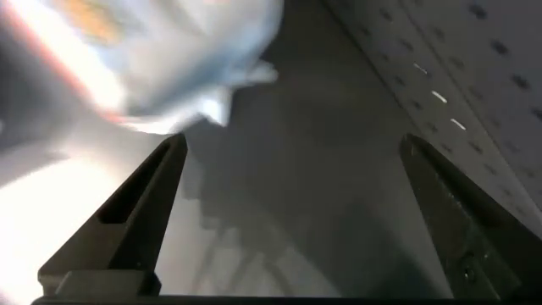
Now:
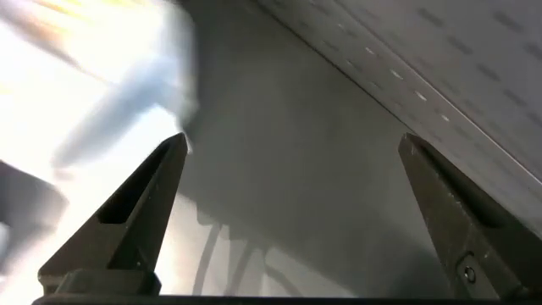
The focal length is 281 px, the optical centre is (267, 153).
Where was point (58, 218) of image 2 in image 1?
[46, 134]
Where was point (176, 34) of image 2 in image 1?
out of view
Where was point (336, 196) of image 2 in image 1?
[334, 184]
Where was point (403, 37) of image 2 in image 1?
[442, 33]
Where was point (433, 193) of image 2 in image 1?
on the gripper
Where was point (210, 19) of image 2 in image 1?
out of view
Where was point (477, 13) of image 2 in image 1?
[529, 16]
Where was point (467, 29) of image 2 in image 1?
[513, 33]
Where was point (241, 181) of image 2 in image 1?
[243, 144]
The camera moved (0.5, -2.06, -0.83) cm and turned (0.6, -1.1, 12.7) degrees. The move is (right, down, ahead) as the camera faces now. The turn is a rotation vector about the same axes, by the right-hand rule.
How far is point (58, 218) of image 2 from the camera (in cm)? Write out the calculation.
Match in image 1: (46, 134)
Lens distortion: small
Corrected for the turn = (46, 134) rotated by (-0.6, 1.1, -12.7) degrees = (56, 185)
Shift in y = 185 - 218 = -33 px
Pixels from centre = 185 - 153 = 32 px
Depth = (focal length * move down - pixels from centre * move ahead) / shift = (281 * (-2.06) - 32 * (-0.83)) / (-33) = (-578.86 - (-26.56)) / (-33) = -552.3 / (-33) = 16.7 cm
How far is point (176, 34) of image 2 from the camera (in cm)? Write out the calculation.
Match in image 1: out of view, so can't triangulate
Depth by eye ~ 21.2 cm
